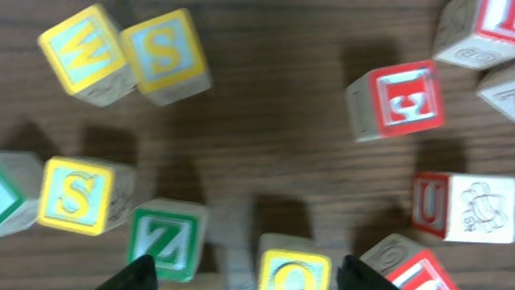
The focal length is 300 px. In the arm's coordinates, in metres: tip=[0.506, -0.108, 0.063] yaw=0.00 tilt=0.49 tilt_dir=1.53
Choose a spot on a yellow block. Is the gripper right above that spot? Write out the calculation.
Yellow block: pixel (294, 275)
Going straight down, the gripper lands at: (240, 232)
Error right in the picture ≈ 0.024 m
Error up in the picture ≈ -0.014 m
Picture right, in the arm's axes = (cos(yaw), sin(yaw)) = (cos(0.00), sin(0.00)) = (1.000, 0.000)
Picture up, in the arm's axes = (-sin(yaw), cos(yaw)) = (0.000, 1.000)
Move = error right * picture right + error up * picture up = 0.024 * (1.000, 0.000) + (-0.014) * (0.000, 1.000) = (0.024, -0.014) m
Goal = tip + move = (0.506, -0.108) + (0.024, -0.014) = (0.530, -0.122) m
Length of the move = sqrt(0.024^2 + (-0.014)^2) = 0.028 m
Lined up (within 0.02 m)? 0.028 >= 0.02, so no
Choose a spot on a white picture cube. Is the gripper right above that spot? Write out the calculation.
White picture cube: pixel (465, 203)
Going straight down, the gripper lands at: (240, 232)
Error right in the picture ≈ 0.100 m
Error up in the picture ≈ 0.019 m
Picture right, in the arm's axes = (cos(yaw), sin(yaw)) = (cos(0.00), sin(0.00)) = (1.000, 0.000)
Picture up, in the arm's axes = (-sin(yaw), cos(yaw)) = (0.000, 1.000)
Move = error right * picture right + error up * picture up = 0.100 * (1.000, 0.000) + 0.019 * (0.000, 1.000) = (0.100, 0.019) m
Goal = tip + move = (0.506, -0.108) + (0.100, 0.019) = (0.606, -0.089) m
Length of the move = sqrt(0.100^2 + 0.019^2) = 0.102 m
Lined up (within 0.02 m)? 0.102 >= 0.02, so no
